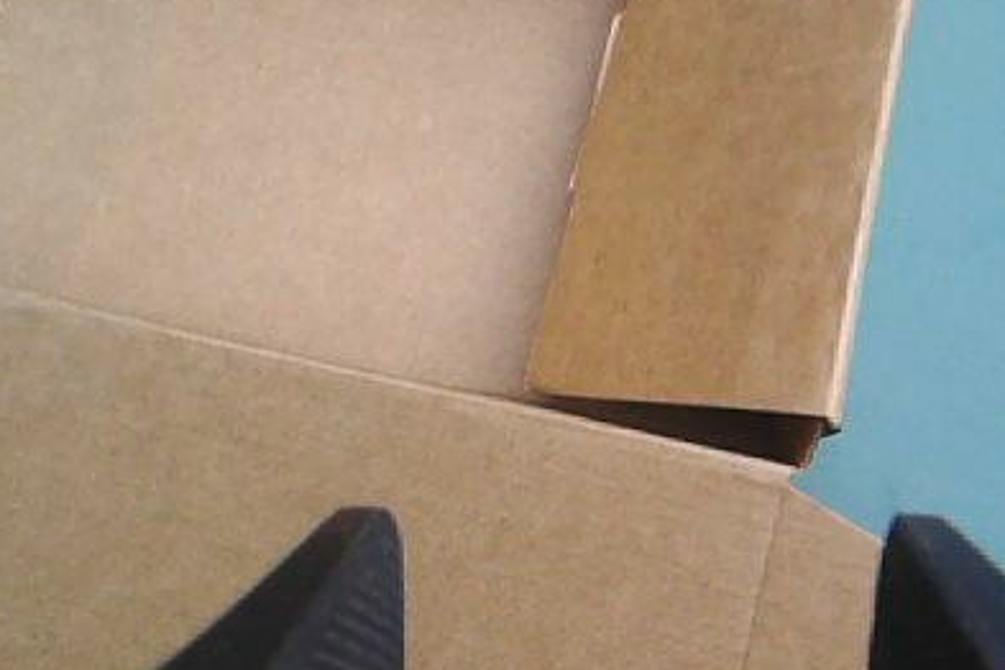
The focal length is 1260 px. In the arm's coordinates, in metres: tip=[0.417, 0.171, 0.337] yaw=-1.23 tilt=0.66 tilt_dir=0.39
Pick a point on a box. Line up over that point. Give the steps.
Box: pixel (338, 111)
Where the gripper would land: (654, 636)
Error right in the image ~ -0.101 m
Error up in the image ~ 0.160 m
Image right, in the arm's axes = (cos(yaw), sin(yaw)) = (cos(-1.23), sin(-1.23)) = (0.334, -0.942)
Image up, in the arm's axes = (-sin(yaw), cos(yaw)) = (0.942, 0.334)
Move = error right * image right + error up * image up = -0.101 * (0.334, -0.942) + 0.160 * (0.942, 0.334) = (0.117, 0.149) m
New position = tip + move = (0.417, 0.171) + (0.117, 0.149) = (0.534, 0.320) m
Length of the move = sqrt(0.117**2 + 0.149**2) = 0.189 m
Already lined up (within 0.02 m)? 0.189 >= 0.02, so no
